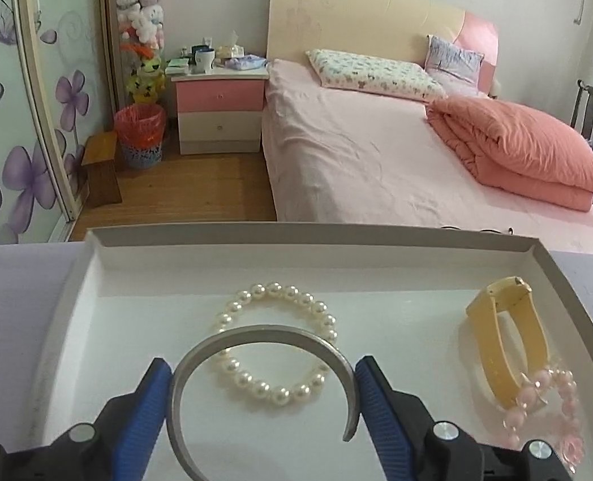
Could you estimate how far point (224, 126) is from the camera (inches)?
It's about 67 in away.
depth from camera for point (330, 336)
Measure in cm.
I'd estimate 18 cm.
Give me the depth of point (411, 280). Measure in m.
I'd estimate 0.22 m.
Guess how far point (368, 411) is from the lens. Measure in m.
That's 0.10 m.
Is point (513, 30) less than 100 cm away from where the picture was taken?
No
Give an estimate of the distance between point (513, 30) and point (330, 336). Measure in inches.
That's roughly 107 in.
